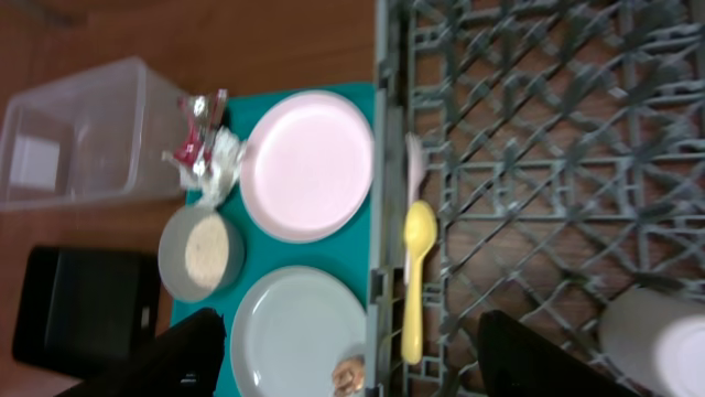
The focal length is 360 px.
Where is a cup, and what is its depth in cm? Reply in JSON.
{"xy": [184, 290], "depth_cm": 46.2}
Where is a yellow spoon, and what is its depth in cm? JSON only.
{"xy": [420, 227], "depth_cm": 33.9}
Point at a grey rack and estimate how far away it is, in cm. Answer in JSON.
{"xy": [544, 89], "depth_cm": 35.1}
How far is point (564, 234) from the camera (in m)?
0.332
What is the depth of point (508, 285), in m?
0.341
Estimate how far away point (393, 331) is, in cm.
33.6
